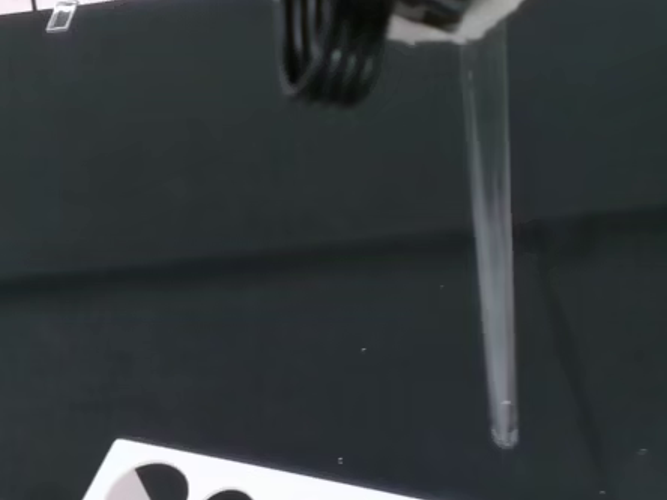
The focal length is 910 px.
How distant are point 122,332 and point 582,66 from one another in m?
0.358

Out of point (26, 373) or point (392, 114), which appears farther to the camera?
point (392, 114)

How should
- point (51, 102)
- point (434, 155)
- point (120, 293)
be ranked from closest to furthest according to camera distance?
point (120, 293), point (434, 155), point (51, 102)

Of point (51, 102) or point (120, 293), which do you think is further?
point (51, 102)

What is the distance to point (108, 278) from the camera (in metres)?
0.543

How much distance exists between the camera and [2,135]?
663 mm

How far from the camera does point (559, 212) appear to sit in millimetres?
535

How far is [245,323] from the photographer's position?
505mm

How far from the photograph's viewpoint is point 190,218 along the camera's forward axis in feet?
1.876

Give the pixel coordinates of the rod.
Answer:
(490, 259)

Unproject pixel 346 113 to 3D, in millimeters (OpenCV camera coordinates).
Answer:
(9, -95, 629)

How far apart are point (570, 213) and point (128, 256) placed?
10.34 inches

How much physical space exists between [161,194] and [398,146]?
0.158 metres

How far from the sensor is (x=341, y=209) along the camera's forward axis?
56.1 centimetres

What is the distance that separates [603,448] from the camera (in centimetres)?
42.5

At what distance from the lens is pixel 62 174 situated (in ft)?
2.035

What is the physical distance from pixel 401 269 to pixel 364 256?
0.98 inches

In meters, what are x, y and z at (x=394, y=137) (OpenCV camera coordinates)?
(0.040, -0.075, 0.605)
